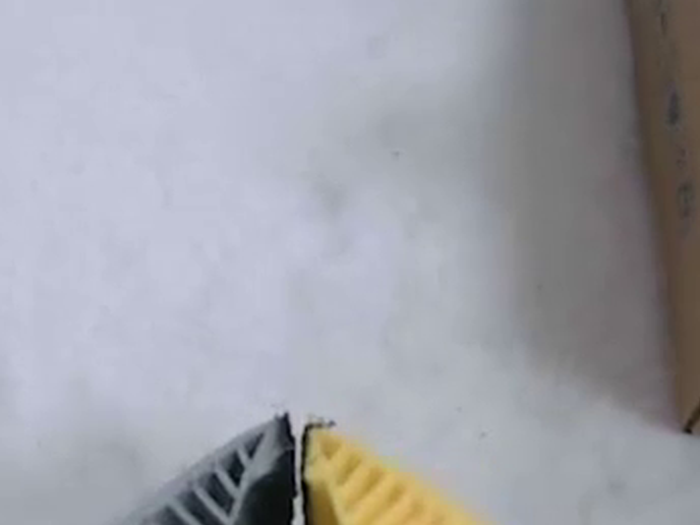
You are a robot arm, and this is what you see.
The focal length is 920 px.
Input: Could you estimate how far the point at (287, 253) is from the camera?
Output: 21.6 cm
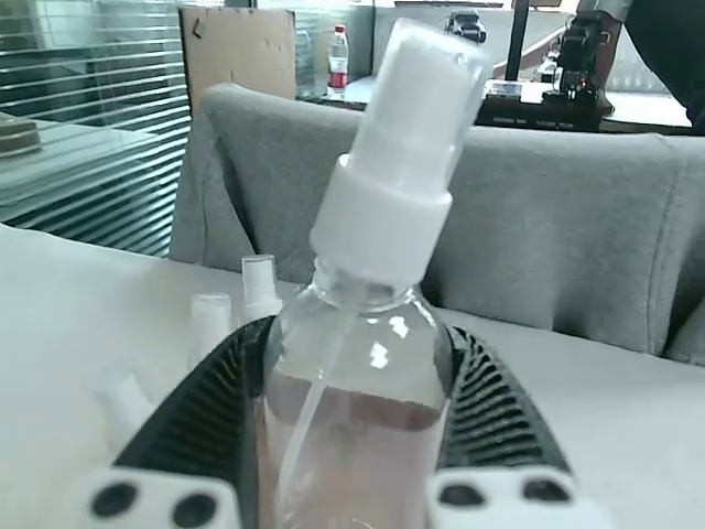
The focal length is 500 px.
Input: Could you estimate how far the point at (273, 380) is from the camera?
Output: 11.3 cm
